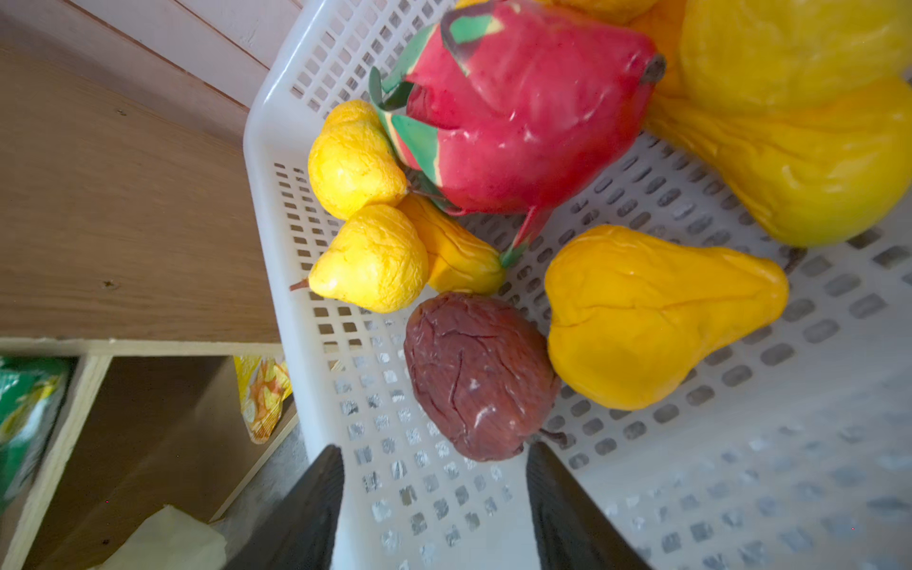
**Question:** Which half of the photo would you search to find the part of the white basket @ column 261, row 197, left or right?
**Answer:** Left.

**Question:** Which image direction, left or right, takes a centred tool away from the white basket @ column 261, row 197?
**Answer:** Right.

